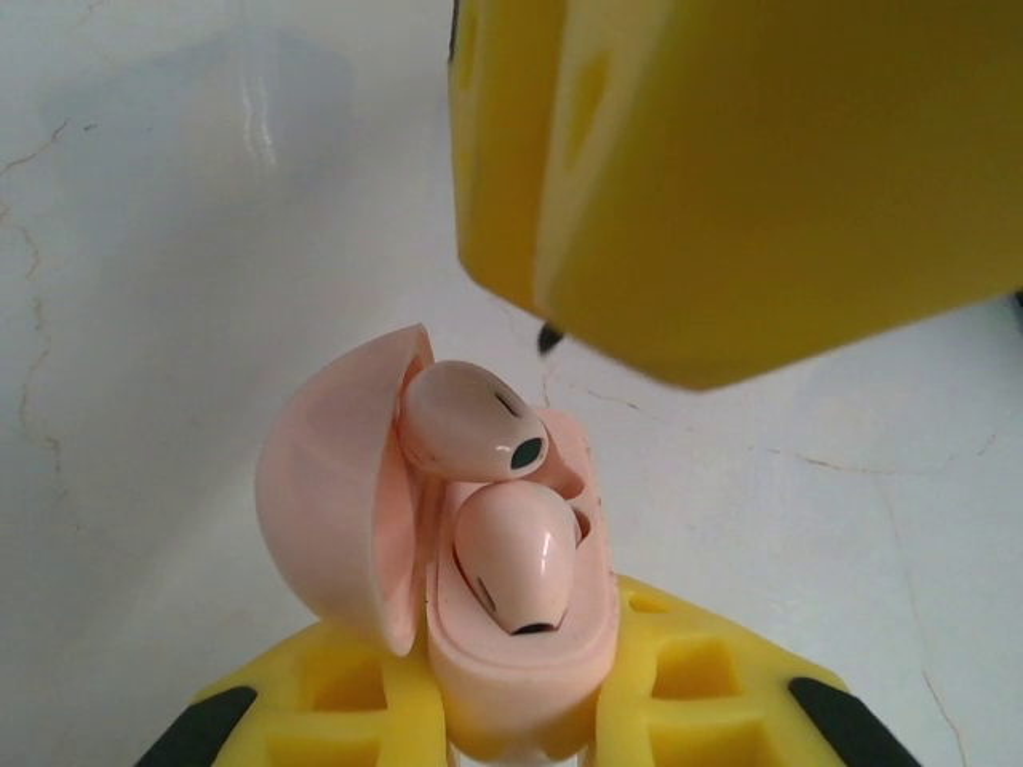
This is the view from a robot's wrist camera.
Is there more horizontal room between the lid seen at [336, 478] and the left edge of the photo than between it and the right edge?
no

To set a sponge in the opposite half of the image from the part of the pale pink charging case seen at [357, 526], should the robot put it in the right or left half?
right

